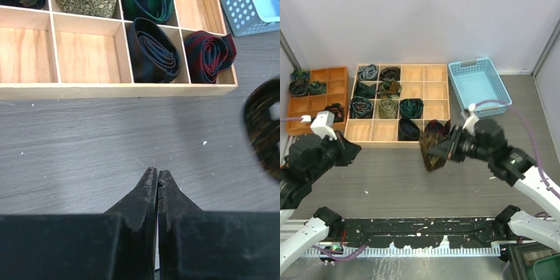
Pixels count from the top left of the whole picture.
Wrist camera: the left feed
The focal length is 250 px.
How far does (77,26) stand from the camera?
40.6 cm

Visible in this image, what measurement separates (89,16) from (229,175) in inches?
14.89

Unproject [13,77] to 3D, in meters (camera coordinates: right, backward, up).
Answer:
(-0.182, -0.377, 0.089)

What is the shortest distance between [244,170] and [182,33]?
11.74 inches

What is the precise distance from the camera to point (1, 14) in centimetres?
35.7

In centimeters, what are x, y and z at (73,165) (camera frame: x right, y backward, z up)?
(-10.0, -38.8, -3.9)

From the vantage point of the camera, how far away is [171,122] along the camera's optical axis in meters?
0.47

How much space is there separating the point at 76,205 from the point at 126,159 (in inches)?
4.14

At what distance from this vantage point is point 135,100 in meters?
0.45

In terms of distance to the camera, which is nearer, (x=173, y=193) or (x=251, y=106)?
(x=173, y=193)

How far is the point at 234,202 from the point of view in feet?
1.60

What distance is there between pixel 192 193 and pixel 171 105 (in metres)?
0.17

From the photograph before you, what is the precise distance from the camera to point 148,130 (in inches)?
17.53

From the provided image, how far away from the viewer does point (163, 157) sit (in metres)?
0.45

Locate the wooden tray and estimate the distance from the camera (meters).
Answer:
(88,91), 0.385 meters

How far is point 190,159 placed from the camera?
1.530 ft

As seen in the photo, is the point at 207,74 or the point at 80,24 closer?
the point at 80,24

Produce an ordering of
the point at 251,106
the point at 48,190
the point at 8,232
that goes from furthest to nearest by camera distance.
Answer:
the point at 48,190, the point at 251,106, the point at 8,232
